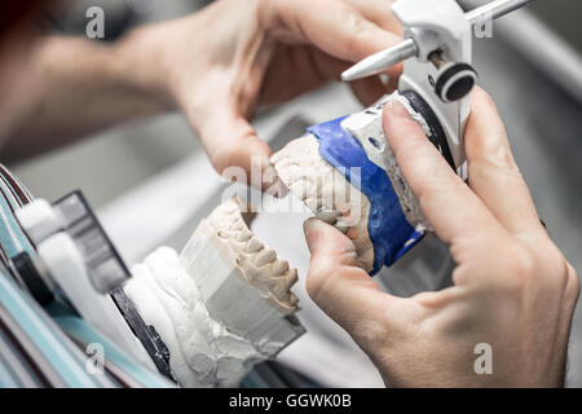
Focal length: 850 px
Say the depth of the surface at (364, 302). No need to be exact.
approx. 0.34 meters
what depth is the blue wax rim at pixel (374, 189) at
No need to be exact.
approx. 0.35 meters
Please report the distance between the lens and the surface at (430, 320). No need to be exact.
approx. 0.33 meters
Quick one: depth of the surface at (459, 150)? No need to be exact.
approx. 0.36 meters
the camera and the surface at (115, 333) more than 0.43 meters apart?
no
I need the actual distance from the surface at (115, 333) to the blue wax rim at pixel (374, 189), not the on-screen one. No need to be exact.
approx. 0.12 meters
